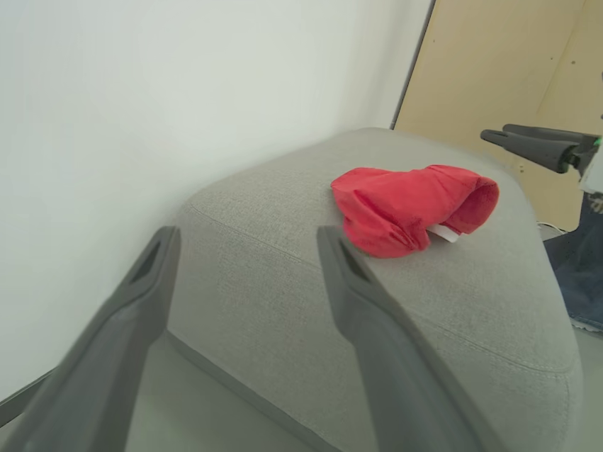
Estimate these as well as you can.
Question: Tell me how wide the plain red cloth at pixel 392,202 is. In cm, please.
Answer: 9.3 cm

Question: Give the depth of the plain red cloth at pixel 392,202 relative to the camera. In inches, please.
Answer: 15.5 in

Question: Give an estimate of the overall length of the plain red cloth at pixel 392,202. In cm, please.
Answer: 16.8 cm

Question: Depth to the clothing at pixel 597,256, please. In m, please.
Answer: 0.823 m

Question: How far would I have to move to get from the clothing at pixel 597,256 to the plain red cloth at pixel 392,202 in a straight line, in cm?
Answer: 82.3 cm

